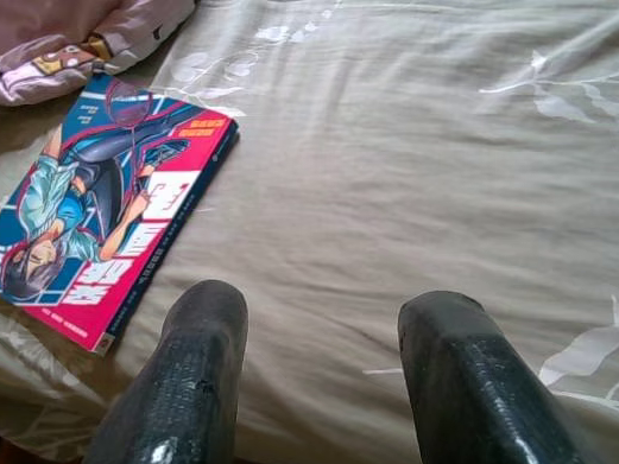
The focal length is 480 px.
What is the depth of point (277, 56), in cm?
39.4
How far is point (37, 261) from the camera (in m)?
0.369
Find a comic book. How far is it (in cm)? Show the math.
Pixel: (79, 240)
Edge pixels: (29, 314), (163, 98)
Size in the image = sqrt((163 - 29)^2 + (314 - 98)^2) = 254 px
Real size ≈ 20.1 cm
Distance = focal length * real size / size in the image = 480 * 20.1 / 254 = 38.0 cm
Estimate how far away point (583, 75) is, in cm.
33.0
